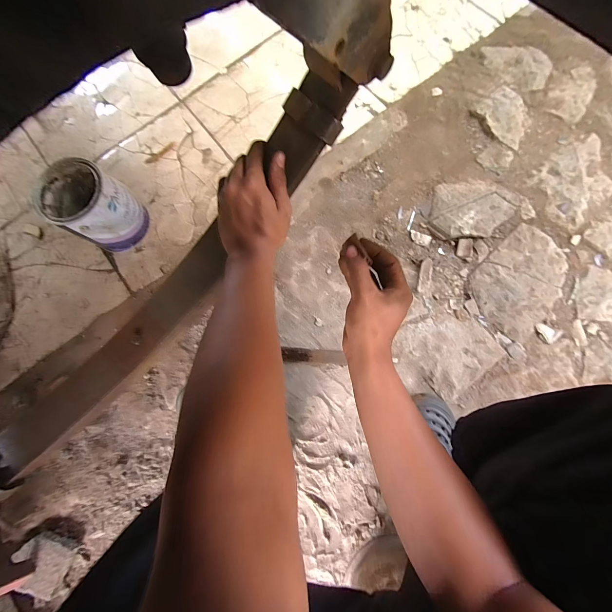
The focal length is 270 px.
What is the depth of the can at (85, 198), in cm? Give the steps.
Edges: (40, 178), (147, 232)
Real size ~ 27.0 cm
Size in the image = sqrt((147 - 40)**2 + (232 - 178)**2) = 120 px
Depth = focal length * real size / size in the image = 270 * 27.0 / 120 = 60.8 cm
